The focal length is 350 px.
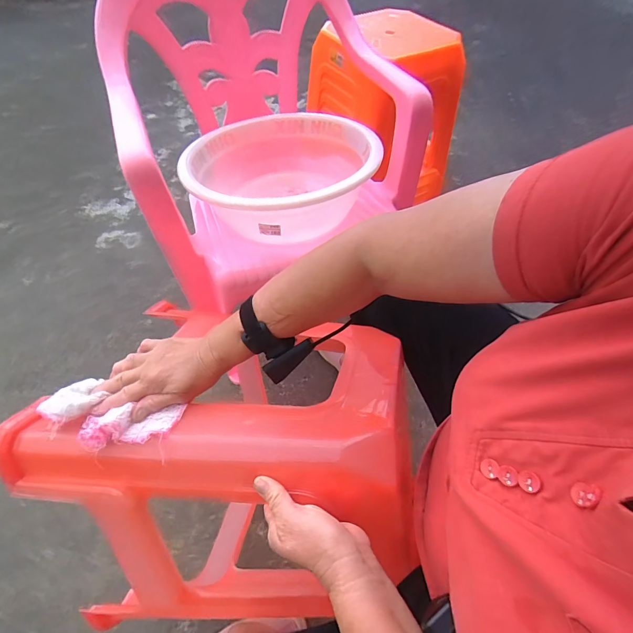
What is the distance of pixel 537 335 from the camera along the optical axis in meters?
0.241

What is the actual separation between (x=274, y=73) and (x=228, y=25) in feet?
0.412

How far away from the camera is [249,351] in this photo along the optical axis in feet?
1.397

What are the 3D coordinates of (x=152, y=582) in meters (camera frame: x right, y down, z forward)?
(-0.218, 0.353, 0.468)

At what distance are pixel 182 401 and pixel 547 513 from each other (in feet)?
1.230

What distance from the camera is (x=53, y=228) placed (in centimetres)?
131.4

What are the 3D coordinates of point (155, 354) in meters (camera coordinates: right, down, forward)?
(-0.202, 0.048, 0.444)

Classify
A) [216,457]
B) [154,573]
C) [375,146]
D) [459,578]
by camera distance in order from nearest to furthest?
[459,578], [216,457], [154,573], [375,146]

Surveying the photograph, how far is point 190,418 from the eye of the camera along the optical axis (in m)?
0.424

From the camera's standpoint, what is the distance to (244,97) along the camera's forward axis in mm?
830

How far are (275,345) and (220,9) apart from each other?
729 mm

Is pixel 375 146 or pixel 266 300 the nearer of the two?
pixel 266 300

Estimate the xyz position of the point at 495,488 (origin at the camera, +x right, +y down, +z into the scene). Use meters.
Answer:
(0.118, 0.113, 0.232)

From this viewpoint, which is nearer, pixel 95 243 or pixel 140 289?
pixel 140 289

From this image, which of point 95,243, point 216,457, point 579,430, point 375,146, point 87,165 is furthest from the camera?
point 87,165

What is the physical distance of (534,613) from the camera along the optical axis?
0.186 metres

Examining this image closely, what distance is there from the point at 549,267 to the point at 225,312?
55.4cm

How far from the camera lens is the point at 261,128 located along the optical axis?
2.661 ft

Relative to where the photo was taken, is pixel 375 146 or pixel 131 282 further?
pixel 131 282

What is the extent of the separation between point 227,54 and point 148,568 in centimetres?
93.7

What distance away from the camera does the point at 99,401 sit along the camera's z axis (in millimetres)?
436

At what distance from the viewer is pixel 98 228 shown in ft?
4.323

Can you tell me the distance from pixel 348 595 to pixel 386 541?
0.358ft
